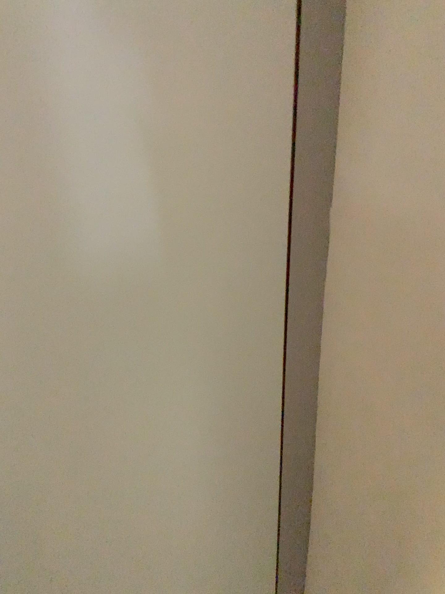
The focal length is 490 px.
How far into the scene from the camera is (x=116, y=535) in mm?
680

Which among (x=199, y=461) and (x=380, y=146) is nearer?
(x=380, y=146)

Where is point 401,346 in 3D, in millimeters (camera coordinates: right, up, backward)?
(155, -48, -426)

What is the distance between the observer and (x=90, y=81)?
1.47 feet

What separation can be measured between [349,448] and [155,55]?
458 millimetres

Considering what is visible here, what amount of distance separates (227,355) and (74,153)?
11.4 inches

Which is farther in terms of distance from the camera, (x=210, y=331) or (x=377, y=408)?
(x=210, y=331)

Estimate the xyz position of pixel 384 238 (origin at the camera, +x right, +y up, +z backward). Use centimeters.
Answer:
(15, 5, -44)

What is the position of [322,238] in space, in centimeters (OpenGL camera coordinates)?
(12, 6, -57)

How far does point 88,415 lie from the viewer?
59 cm

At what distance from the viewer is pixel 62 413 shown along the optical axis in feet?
1.91

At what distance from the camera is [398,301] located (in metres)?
0.42

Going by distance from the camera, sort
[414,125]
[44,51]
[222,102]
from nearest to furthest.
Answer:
[414,125] → [44,51] → [222,102]

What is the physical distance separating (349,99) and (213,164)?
0.15 m

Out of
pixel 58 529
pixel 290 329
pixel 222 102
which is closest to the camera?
pixel 222 102

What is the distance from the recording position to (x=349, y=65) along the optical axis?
48 cm

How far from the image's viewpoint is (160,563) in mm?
728

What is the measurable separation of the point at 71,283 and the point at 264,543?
0.52 m

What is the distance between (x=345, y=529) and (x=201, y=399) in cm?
23

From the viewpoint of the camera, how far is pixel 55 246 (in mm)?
501

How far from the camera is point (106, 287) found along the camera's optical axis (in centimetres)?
53

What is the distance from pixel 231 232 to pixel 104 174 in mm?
147
